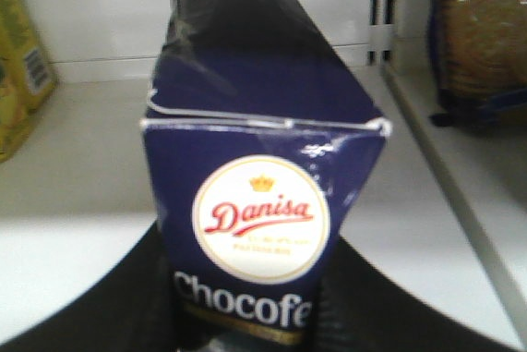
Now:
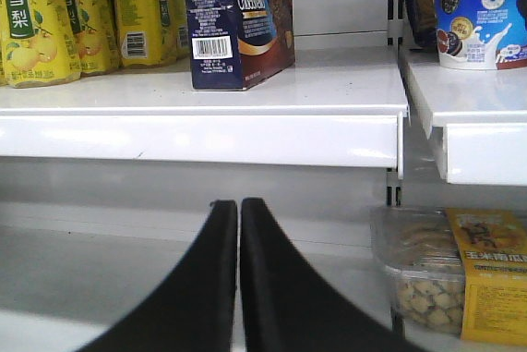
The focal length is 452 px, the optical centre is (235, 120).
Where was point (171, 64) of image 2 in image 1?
[21, 145]
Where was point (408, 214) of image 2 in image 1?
hidden
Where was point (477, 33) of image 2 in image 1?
out of view
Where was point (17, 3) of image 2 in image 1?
out of view
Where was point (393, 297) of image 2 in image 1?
out of view
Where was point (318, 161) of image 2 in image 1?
out of view
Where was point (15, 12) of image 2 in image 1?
out of view
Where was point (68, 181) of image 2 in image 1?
out of view
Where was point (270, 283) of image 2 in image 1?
on the gripper
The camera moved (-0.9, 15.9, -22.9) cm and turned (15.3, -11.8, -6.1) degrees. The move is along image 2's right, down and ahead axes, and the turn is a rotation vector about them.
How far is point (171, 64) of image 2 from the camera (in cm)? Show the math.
In image 1: (21, 145)
Lens distortion: small
Corrected for the turn = (21, 145) rotated by (-15.3, 11.8, 6.1) degrees = (112, 247)
Parallax in y = 247 - 64 = 183 px
Pixels from centre = 247 - 120 = 127 px
Depth = (focal length · move down - pixels from centre · move ahead) / parallax = (452 · 15.9 - 127 · (-22.9)) / 183 = (7186.8 - (-2908.3)) / 183 = 10095.1 / 183 = 55.2 cm
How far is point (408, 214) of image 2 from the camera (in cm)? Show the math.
In image 1: hidden, so can't triangulate
Estimated depth ≈ 58.1 cm
